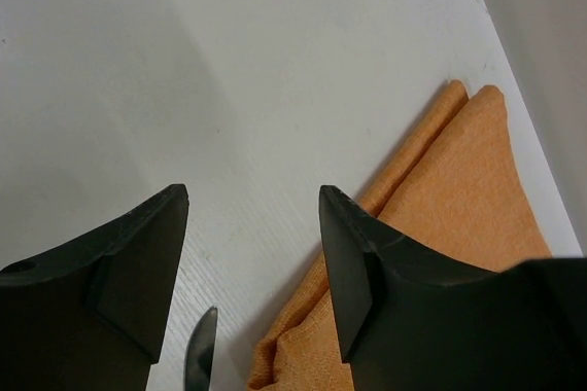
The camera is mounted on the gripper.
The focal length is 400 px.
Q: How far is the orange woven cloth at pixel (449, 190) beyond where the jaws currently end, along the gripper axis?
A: 11.5 centimeters
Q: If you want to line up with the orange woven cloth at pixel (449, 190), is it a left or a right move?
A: right
